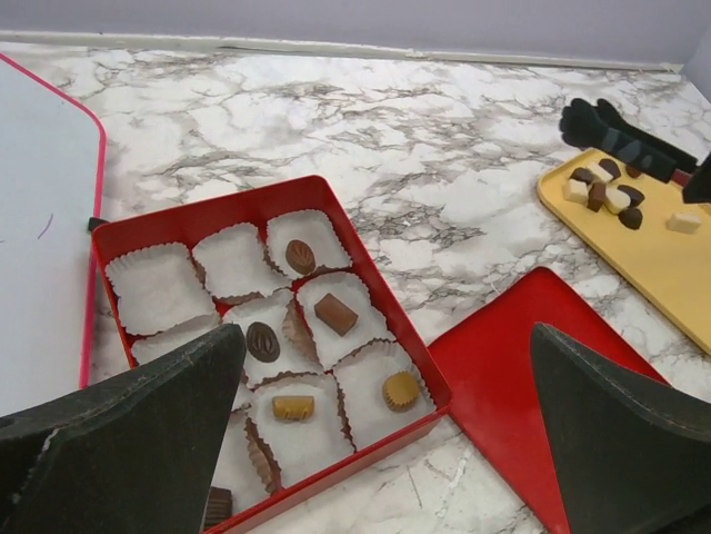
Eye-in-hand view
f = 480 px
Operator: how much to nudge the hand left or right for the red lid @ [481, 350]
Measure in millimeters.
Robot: Roughly 77 millimeters right for the red lid @ [481, 350].
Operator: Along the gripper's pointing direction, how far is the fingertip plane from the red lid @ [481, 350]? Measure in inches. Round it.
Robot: Around 6 inches to go.
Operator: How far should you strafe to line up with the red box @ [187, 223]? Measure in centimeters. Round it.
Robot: About 18 centimeters left, I think.
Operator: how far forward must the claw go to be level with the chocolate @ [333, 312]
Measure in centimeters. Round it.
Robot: That'd be 16 centimeters.
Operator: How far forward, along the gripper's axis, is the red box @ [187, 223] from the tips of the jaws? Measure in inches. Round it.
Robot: 9 inches more.
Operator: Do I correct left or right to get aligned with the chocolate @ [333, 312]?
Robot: Confirmed: left.
